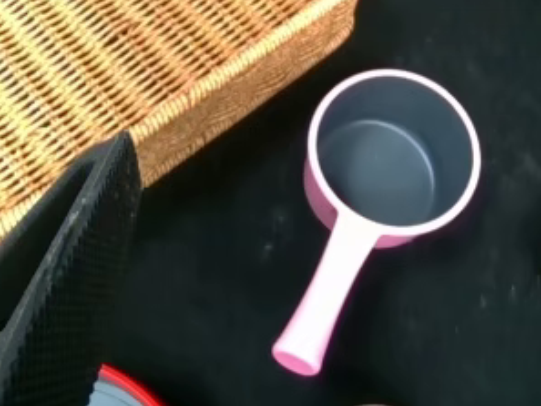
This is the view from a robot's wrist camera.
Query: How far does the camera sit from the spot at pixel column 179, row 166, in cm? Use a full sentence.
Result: Along the camera's viewing axis, the spot at pixel column 179, row 166 is 33.0 cm out.
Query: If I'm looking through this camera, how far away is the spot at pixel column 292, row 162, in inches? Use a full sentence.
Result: The camera sees the spot at pixel column 292, row 162 at a depth of 13.1 in.
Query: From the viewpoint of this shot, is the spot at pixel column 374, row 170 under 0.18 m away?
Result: Nope.
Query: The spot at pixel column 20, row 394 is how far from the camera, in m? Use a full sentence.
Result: From where the picture was taken, the spot at pixel column 20, row 394 is about 0.076 m away.
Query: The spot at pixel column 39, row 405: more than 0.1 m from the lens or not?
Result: Nope.
